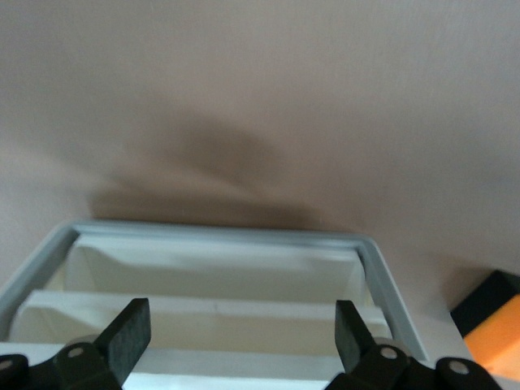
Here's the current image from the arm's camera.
- Along the approach vector, what's the offset from the TCP to the white drawer strips @ 211,314?
1: 1.0 inches
2: 2.0 inches
3: 4.1 inches
4: 0.5 inches
- 2: 2.0 inches
- Check whether the end effector's approach axis comes within 0.58 inches of the white drawer strips @ 211,314.
1: No
2: Yes
- 1: No
